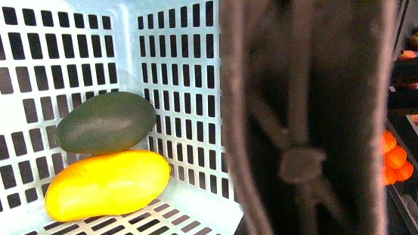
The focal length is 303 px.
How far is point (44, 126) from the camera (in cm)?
28.6
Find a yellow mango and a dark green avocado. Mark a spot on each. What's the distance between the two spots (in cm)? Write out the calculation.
Yellow mango: at (109, 184), depth: about 28.8 cm
Dark green avocado: at (106, 122), depth: about 28.4 cm
Gap in the image plane: about 5.9 cm
Depth gap = 28.8 - 28.4 = 0.4 cm
Total distance = sqrt(gap in the image plane^2 + depth gap^2) = sqrt(5.9^2 + 0.4^2) = 5.9 cm
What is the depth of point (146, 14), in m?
0.304
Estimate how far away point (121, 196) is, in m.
0.295
